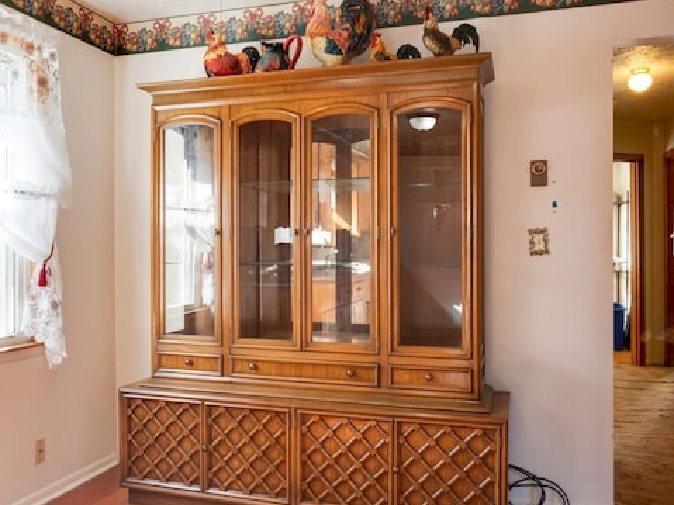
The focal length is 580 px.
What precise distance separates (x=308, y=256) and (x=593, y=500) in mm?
1782

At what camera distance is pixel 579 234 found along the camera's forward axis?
2771mm

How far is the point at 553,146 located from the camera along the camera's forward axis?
2.80 meters

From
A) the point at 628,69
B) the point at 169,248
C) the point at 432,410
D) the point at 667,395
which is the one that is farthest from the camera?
the point at 667,395

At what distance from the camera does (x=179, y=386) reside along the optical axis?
2851 mm

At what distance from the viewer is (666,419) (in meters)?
4.20

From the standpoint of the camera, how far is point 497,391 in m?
2.83

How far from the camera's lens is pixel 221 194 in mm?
2870

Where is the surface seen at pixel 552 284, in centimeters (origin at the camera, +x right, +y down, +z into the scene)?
(103, 16, 280)

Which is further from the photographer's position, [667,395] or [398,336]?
[667,395]

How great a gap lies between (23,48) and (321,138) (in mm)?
1455

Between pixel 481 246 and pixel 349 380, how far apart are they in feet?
2.81

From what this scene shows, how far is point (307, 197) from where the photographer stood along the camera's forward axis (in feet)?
9.07

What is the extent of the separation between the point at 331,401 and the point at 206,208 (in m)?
1.15

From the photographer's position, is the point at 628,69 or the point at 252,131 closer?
the point at 252,131

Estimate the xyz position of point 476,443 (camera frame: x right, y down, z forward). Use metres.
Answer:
(0.57, 0.79, 2.39)

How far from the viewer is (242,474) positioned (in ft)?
8.79

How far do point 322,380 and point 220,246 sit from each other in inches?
32.4

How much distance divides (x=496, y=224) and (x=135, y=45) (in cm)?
232

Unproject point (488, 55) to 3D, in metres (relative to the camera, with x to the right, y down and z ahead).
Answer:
(0.64, -0.83, 2.49)

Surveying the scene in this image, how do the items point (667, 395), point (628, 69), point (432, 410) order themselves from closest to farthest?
point (432, 410), point (628, 69), point (667, 395)

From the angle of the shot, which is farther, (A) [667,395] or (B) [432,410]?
(A) [667,395]

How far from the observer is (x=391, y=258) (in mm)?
2621
